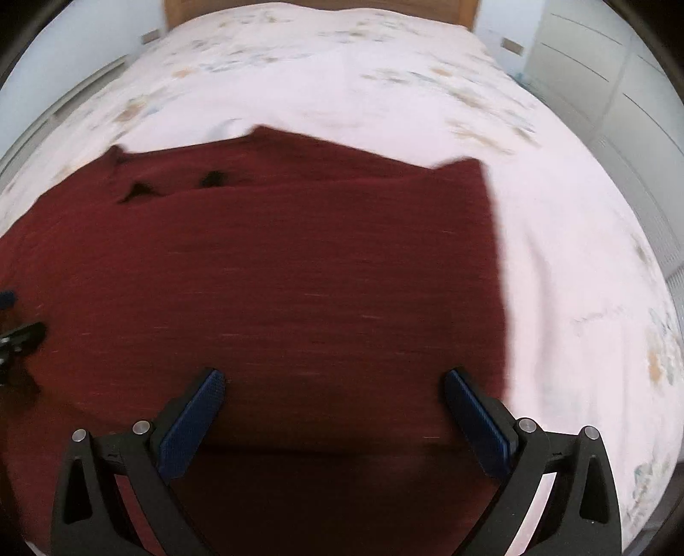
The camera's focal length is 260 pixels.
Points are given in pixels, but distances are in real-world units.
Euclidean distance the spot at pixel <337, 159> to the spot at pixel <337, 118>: 0.095m
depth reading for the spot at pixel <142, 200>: 0.155m
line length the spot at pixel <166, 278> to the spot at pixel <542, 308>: 0.233m
